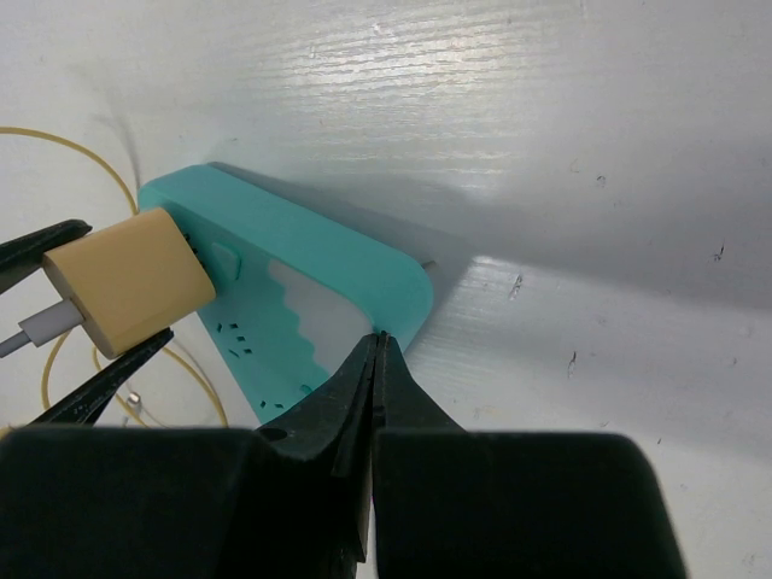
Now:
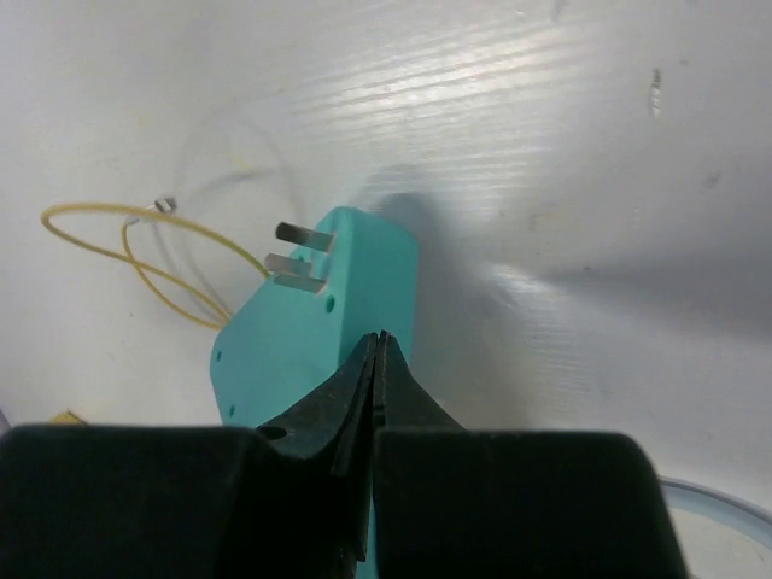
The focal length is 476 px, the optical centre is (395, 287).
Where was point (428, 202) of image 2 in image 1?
hidden
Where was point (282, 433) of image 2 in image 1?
on the gripper
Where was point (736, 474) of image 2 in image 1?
out of view
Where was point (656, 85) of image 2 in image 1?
[570, 362]
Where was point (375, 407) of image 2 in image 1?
on the gripper
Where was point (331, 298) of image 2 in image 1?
hidden
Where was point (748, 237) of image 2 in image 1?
hidden
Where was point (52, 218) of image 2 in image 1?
hidden
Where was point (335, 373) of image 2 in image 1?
on the gripper
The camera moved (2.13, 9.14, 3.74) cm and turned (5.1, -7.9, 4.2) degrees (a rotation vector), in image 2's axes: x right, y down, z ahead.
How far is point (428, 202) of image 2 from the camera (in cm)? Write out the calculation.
Same point in image 1: hidden, so can't triangulate
Depth by eye ~ 17.6 cm
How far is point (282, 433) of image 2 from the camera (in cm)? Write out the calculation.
Same point in image 1: it moves with the camera, so can't triangulate
Depth by eye ~ 7.3 cm
